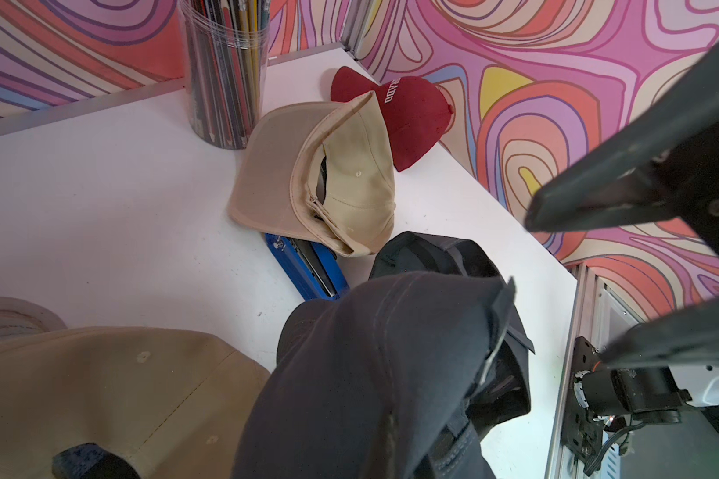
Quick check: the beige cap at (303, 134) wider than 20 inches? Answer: nope
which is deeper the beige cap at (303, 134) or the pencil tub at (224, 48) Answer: the beige cap
